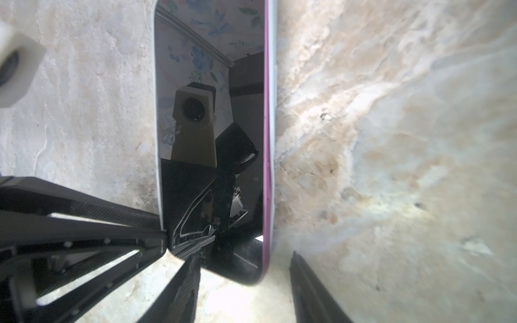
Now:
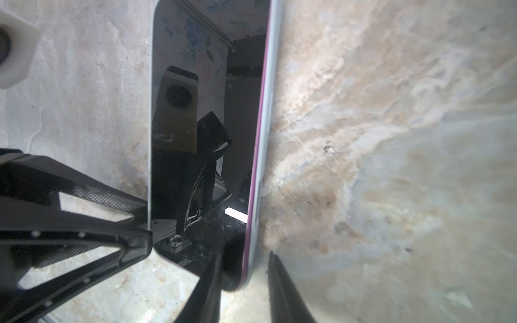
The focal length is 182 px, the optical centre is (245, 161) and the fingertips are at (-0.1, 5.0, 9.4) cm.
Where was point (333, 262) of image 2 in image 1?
[343, 231]
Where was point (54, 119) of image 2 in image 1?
[59, 134]
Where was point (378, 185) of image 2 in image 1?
[378, 143]
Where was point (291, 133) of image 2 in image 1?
[286, 107]
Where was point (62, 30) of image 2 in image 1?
[62, 49]
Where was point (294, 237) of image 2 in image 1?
[302, 211]
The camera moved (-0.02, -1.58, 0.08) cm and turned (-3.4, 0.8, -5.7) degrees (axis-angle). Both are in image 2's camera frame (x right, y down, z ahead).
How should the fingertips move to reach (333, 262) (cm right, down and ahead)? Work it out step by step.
Same point in image 1: (343, 231)
Lens distortion: small
Corrected for the turn = (343, 231) rotated by (3.4, -0.8, 5.7) degrees = (331, 227)
Shift in y = 227 - 262 = -35 px
Pixels from centre = 227 - 161 = 66 px
Depth = (focal length · move down - pixels from centre · move ahead) / shift = (182 · (-1.58) - 66 · 0.08) / (-35) = (-287.56 - 5.28) / (-35) = -292.84 / (-35) = 8.4 cm
Right of the camera ≈ 4.1 cm
Down from the camera ≈ 4.4 cm
Offset = (right, down, depth) - fingertips = (4.1, 4.4, 8.4) - (-0.1, 5.0, 9.4) = (4.2, -0.6, -1.0) cm
Would the fingertips close on that exact spot? maybe
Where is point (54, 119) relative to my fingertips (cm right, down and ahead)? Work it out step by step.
Same point in image 1: (59, 134)
Lens distortion: small
Corrected for the turn = (59, 134) rotated by (3.4, -0.8, 5.7) degrees = (55, 103)
Shift in y = 103 - 119 = -16 px
Pixels from centre = 103 - 161 = -58 px
Depth = (focal length · move down - pixels from centre · move ahead) / shift = (182 · (-1.58) - (-58) · 0.08) / (-16) = (-287.56 - (-4.64)) / (-16) = -282.92 / (-16) = 17.7 cm
Right of the camera ≈ -18.6 cm
Down from the camera ≈ -3.9 cm
Offset = (right, down, depth) - fingertips = (-18.6, -3.9, 17.7) - (-0.1, 5.0, 9.4) = (-18.5, -8.9, 8.3) cm
Would the fingertips close on that exact spot? no
